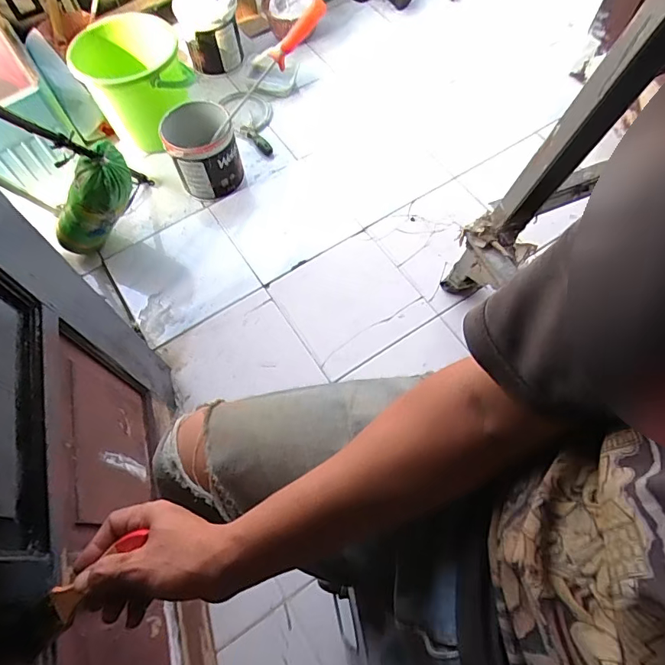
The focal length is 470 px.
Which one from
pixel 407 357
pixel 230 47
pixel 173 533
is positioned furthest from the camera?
pixel 230 47

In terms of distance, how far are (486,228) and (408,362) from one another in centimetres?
33.1

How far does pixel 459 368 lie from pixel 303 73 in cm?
139.6

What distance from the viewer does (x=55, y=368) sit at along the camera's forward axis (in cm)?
56.2

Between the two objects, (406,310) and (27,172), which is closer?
(406,310)

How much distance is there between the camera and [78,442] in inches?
21.84

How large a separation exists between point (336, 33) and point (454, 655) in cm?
160.1

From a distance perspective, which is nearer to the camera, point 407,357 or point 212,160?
point 407,357

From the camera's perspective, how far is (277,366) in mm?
1021

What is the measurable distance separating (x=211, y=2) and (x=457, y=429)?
1483 millimetres

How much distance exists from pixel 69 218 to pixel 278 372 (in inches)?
23.64

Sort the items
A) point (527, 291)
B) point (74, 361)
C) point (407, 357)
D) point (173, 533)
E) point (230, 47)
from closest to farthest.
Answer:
point (527, 291)
point (173, 533)
point (74, 361)
point (407, 357)
point (230, 47)

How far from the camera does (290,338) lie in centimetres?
104.3

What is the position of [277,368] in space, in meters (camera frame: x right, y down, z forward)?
(-0.122, 0.078, 1.021)

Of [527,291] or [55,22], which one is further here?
[55,22]

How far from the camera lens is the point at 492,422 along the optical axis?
301 millimetres

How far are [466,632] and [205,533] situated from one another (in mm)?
190

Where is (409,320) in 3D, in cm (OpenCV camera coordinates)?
(17.2, -2.7, 104.1)

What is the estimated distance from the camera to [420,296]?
3.514 ft

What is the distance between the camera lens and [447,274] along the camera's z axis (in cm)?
109.0

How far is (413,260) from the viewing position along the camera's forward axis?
3.627ft

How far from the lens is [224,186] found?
122.8cm

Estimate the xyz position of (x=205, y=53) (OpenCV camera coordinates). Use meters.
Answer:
(-0.400, -0.876, 1.462)
